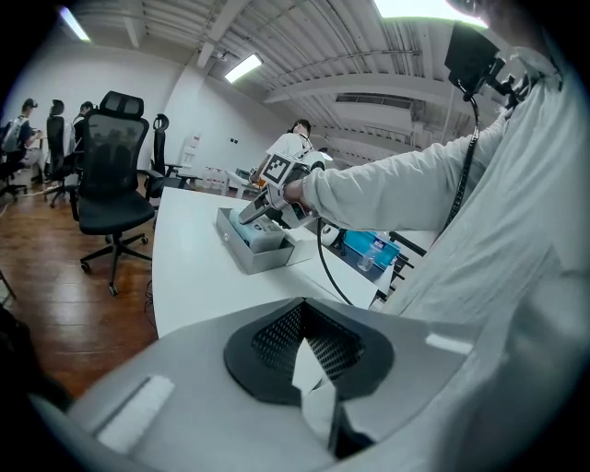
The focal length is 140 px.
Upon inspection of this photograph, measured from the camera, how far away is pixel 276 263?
13.49 inches

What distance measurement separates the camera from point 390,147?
110.68 inches

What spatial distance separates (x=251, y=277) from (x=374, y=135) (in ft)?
14.711

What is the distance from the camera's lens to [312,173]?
0.837 ft

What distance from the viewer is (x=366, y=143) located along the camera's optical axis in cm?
319.4

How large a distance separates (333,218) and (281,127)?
5.402 meters

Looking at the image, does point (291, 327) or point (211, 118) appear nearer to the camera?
point (291, 327)

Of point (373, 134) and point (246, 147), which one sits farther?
point (246, 147)

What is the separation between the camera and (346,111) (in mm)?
2647

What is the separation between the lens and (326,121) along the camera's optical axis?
3.498 m

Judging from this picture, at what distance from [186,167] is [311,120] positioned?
3.972 meters

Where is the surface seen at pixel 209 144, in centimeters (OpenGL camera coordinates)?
(-234.8, 244.1, -298.9)

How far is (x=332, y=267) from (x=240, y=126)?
184.96 inches

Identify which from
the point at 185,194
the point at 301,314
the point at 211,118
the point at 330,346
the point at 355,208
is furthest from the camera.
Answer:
the point at 211,118

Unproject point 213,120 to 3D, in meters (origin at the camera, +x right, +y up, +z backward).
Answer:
(-2.199, 3.018, -2.708)

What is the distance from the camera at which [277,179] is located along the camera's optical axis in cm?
26.4

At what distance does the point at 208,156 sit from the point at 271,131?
7.280 ft

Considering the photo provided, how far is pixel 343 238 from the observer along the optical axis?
0.762m

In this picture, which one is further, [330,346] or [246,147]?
[246,147]

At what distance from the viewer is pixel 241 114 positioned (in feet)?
10.212

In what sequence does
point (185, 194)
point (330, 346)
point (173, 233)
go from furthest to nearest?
point (185, 194), point (173, 233), point (330, 346)

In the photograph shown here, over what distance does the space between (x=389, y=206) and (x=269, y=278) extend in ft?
0.967

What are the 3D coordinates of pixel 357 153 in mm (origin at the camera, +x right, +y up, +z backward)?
(2094, 2843, -4230)
